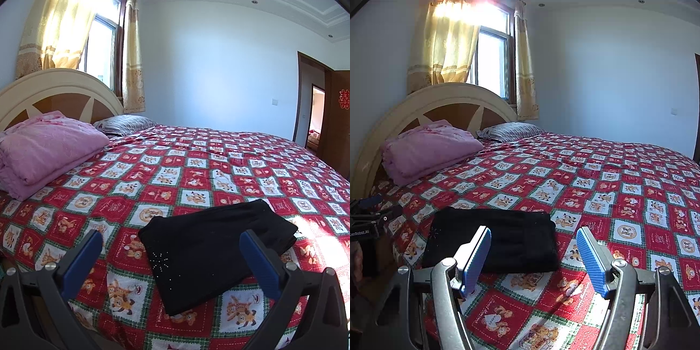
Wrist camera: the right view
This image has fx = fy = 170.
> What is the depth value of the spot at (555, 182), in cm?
It's 61.5 cm away.
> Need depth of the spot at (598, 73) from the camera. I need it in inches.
It's roughly 73.0 in from the lens.
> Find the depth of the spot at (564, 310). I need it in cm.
Looks like 19.0 cm.
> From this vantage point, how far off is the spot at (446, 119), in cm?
It's roughly 117.8 cm from the lens.
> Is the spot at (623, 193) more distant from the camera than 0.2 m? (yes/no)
yes
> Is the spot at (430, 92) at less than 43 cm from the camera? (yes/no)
no
